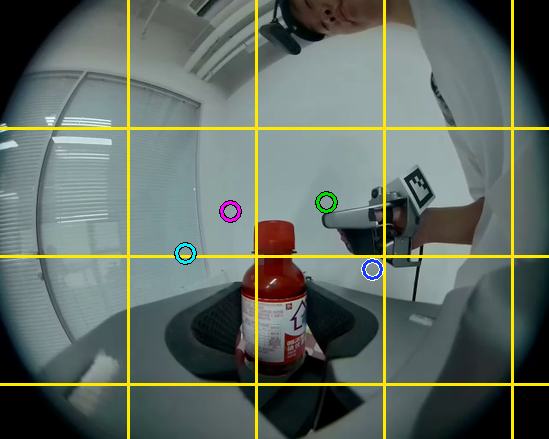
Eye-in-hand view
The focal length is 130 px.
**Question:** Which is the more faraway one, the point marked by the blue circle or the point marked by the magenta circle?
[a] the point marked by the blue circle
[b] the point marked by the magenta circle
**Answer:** b

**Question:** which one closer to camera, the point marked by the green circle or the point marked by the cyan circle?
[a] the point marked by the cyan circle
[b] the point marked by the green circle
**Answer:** b

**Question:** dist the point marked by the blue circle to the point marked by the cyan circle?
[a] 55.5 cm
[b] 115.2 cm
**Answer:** b

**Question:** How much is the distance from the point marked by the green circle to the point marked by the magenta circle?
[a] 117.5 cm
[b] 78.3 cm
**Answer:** b

